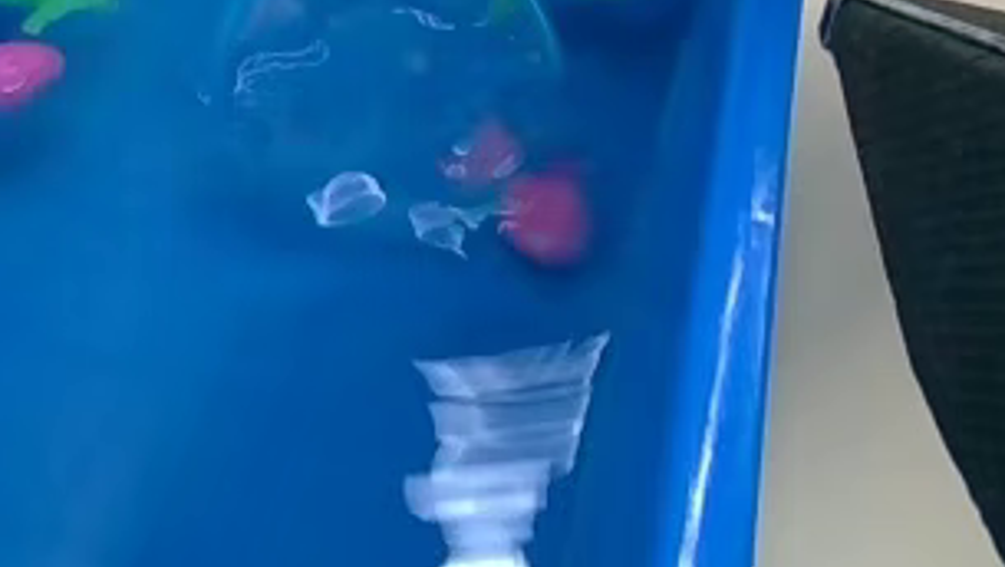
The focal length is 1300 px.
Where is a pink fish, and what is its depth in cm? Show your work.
Pixel: (545, 225)
Opposite edges: (505, 219), (588, 219)
Apparent span = 588 - 505 = 83 px
Physical span ~ 1.6 cm
Depth = focal length * physical span / apparent span = 1300 * 1.6 / 83 = 25.1 cm
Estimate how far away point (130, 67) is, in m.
0.29
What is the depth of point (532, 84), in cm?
28.0
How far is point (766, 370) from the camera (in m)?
0.16
